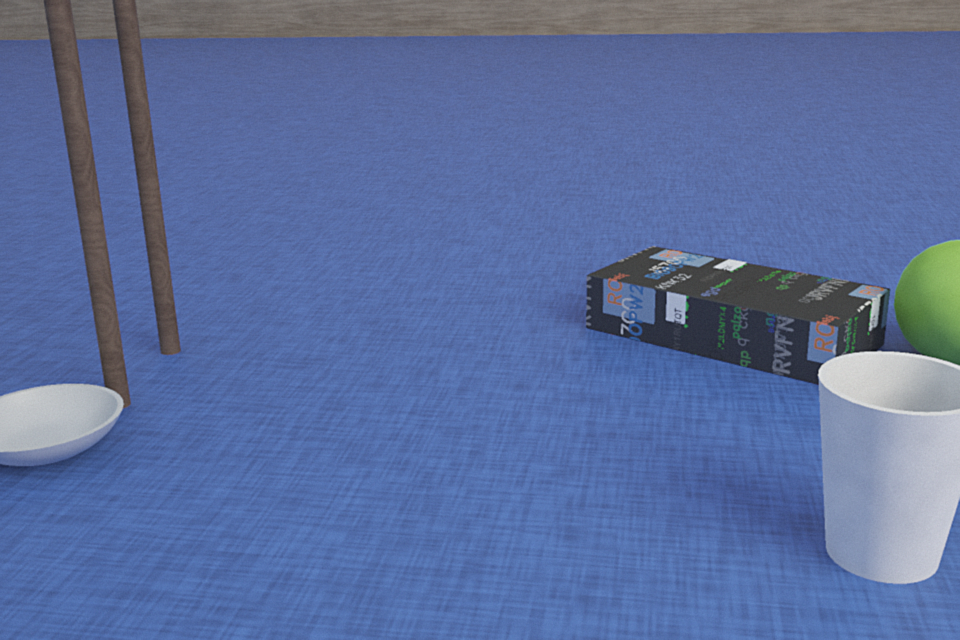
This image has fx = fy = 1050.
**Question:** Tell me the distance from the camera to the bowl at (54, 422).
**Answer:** 60.4 centimetres

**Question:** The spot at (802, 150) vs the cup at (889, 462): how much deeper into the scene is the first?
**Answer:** 91.4 centimetres

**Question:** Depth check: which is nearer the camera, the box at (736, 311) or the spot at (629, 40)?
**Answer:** the box at (736, 311)

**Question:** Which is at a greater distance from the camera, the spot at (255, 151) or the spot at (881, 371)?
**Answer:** the spot at (255, 151)

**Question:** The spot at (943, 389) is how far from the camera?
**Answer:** 45.4 centimetres

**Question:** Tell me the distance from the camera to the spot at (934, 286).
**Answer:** 63.2 centimetres

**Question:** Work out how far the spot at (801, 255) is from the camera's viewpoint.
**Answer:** 89.8 centimetres

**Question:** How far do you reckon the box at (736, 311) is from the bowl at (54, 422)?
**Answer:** 41.7 centimetres

